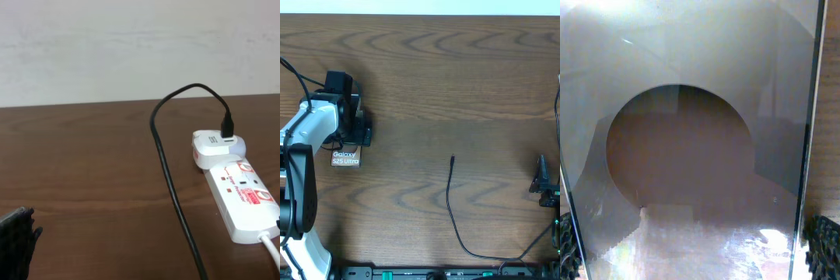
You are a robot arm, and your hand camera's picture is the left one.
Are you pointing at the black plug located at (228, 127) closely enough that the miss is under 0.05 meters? No.
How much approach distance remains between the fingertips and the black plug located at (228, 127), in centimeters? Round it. 25 centimeters.
